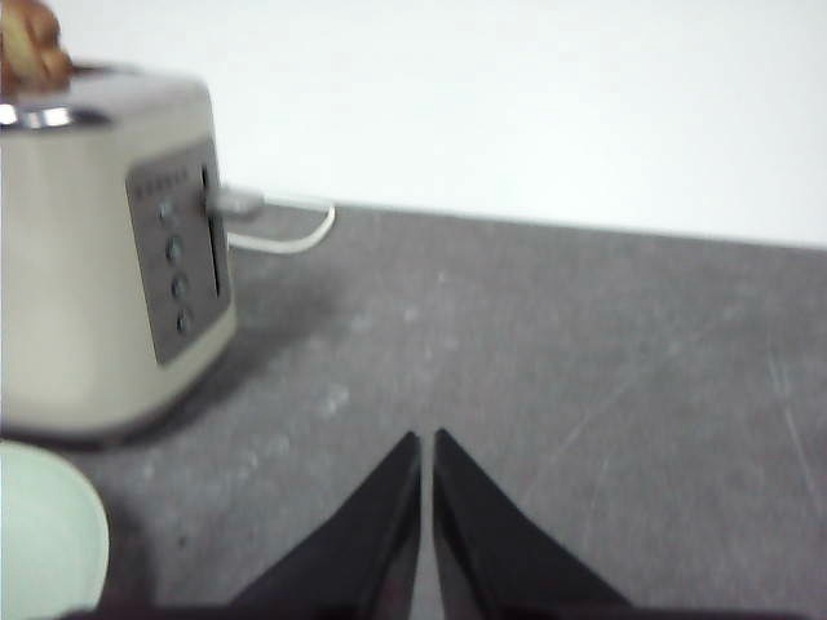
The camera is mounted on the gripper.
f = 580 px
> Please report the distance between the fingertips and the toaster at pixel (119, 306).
roughly 22.4 cm
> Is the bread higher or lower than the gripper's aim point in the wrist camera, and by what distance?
8.2 cm up
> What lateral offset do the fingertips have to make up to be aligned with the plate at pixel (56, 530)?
16.9 cm left
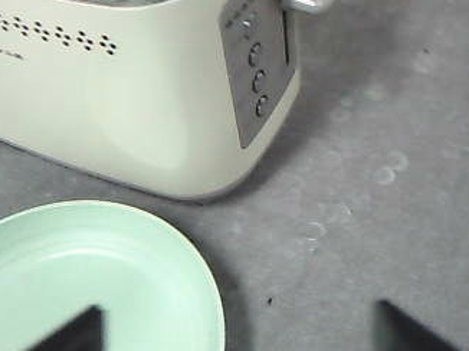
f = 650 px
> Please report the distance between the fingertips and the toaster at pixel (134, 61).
roughly 22.1 cm
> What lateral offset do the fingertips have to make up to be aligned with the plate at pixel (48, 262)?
12.0 cm left
